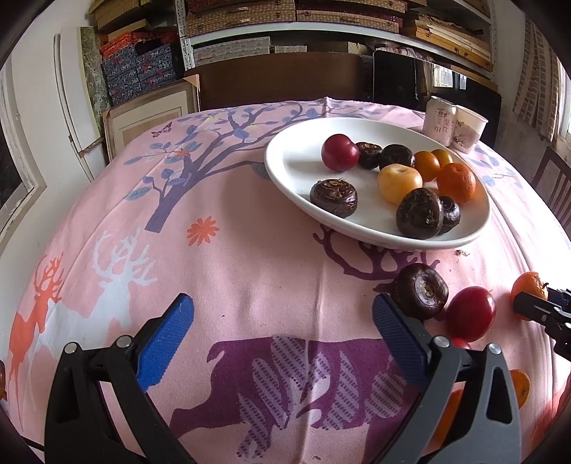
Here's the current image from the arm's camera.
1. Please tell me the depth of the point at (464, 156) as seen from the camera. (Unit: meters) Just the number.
0.282
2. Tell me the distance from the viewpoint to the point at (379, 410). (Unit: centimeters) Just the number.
8.6
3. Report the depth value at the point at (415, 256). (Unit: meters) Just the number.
0.156
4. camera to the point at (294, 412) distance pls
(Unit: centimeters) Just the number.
9.2
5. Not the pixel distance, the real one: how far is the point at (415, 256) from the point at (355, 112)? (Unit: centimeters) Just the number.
37.4
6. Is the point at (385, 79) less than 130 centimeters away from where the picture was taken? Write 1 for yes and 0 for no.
1
